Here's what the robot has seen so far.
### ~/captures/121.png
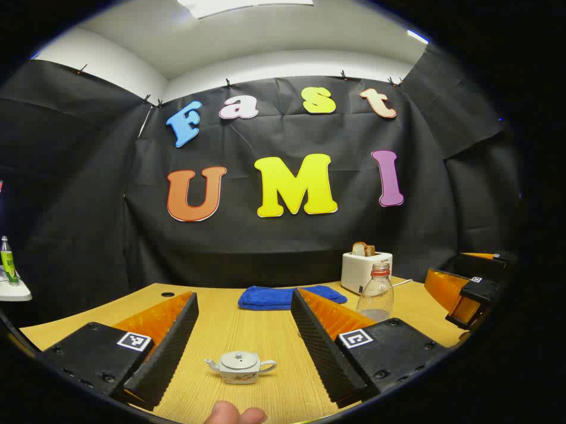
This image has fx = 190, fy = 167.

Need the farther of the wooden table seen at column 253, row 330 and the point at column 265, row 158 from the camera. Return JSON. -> {"result": "point at column 265, row 158"}
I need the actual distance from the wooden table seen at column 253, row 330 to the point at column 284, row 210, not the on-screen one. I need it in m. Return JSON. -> {"result_m": 0.50}
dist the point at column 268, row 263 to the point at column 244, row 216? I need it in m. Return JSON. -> {"result_m": 0.23}
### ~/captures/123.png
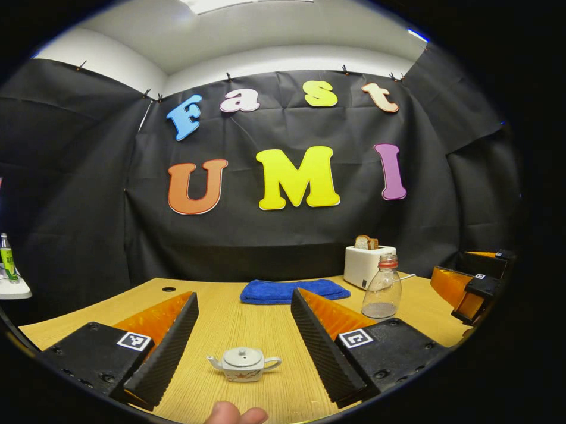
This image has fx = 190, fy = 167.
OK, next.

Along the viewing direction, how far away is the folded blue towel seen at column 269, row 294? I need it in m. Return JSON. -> {"result_m": 0.51}
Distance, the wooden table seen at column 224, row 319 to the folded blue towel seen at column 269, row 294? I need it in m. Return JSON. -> {"result_m": 0.17}
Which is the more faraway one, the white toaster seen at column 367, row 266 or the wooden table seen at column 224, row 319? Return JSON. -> {"result": "white toaster"}
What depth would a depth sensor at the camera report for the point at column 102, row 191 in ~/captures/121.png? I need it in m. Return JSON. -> {"result_m": 0.53}
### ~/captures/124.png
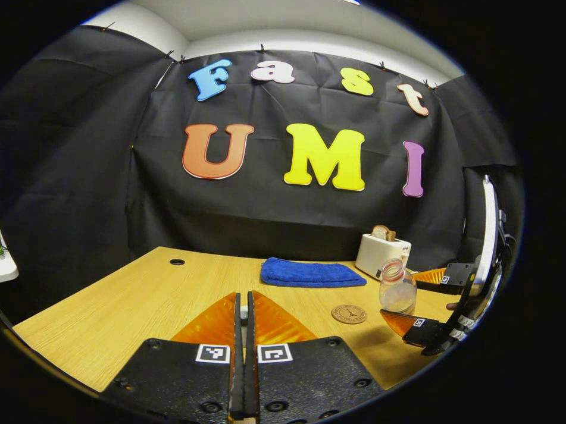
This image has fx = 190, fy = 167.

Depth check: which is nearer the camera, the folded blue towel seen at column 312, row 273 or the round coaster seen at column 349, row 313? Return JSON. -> {"result": "round coaster"}
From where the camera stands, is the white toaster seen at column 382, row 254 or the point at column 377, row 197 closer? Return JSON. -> {"result": "white toaster seen at column 382, row 254"}
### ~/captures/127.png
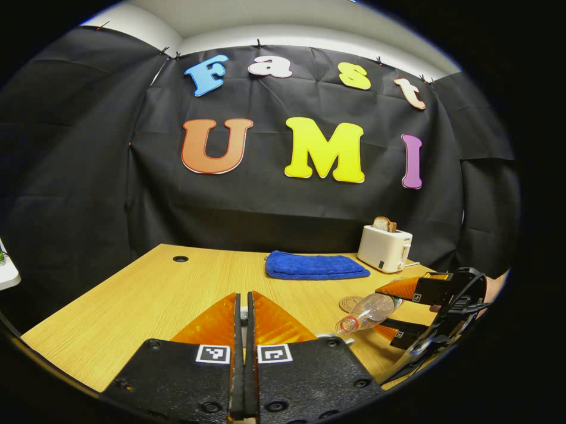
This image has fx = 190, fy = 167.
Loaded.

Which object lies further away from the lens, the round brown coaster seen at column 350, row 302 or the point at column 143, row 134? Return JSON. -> {"result": "point at column 143, row 134"}
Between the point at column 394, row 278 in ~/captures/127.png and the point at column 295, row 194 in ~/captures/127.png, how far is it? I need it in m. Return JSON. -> {"result_m": 0.49}
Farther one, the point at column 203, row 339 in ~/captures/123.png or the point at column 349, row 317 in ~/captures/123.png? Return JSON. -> {"result": "point at column 203, row 339 in ~/captures/123.png"}
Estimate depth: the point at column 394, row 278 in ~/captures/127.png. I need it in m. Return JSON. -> {"result_m": 0.51}
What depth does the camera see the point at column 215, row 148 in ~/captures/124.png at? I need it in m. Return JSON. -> {"result_m": 0.67}
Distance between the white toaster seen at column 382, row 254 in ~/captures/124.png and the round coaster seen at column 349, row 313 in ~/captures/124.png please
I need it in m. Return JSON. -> {"result_m": 0.29}
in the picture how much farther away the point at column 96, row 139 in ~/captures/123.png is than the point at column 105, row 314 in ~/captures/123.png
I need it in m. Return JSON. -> {"result_m": 0.24}
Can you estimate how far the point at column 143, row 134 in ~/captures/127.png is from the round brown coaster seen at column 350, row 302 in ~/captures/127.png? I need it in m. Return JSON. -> {"result_m": 0.97}
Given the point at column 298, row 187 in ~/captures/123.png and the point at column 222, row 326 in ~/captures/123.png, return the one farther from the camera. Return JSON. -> {"result": "point at column 298, row 187 in ~/captures/123.png"}
